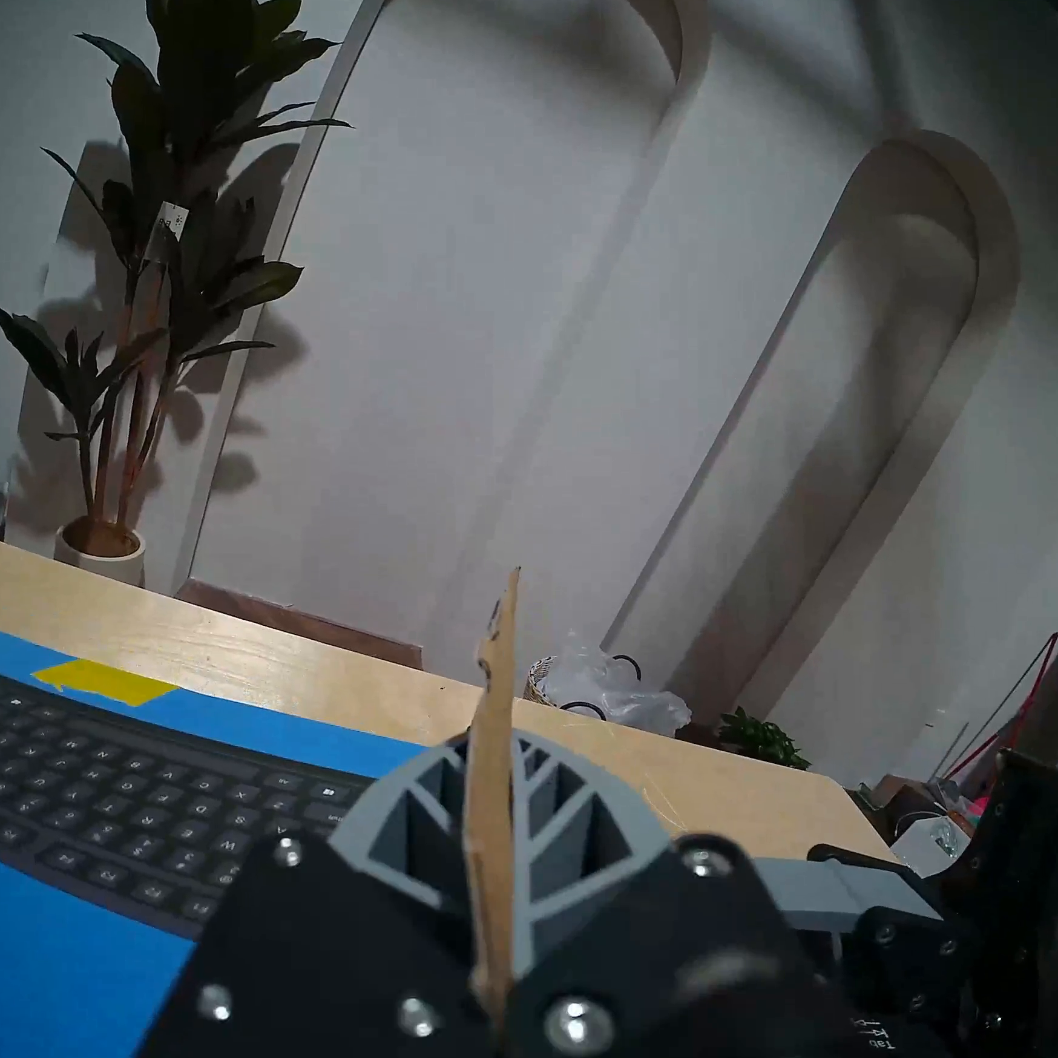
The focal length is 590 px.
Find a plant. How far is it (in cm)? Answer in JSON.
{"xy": [762, 741], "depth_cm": 200.0}
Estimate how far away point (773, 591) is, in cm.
220.6
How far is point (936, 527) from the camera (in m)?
1.957
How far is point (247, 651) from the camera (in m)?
0.470
